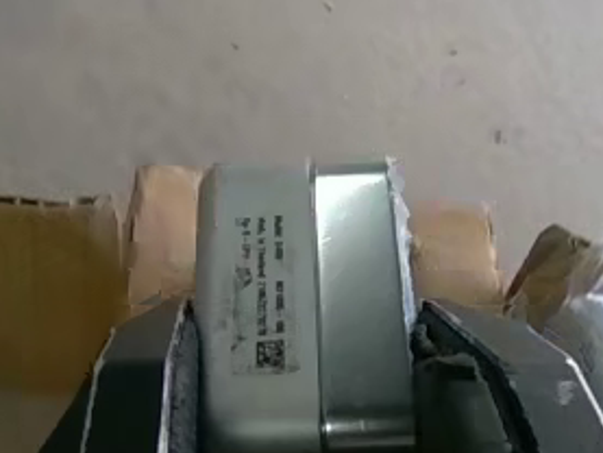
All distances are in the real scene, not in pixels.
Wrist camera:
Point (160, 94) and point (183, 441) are 5.6 inches apart.
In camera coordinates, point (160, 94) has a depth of 8.0 inches.
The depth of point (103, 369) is 3.0 inches.
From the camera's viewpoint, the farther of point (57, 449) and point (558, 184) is point (558, 184).
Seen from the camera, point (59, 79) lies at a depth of 7.8 inches.
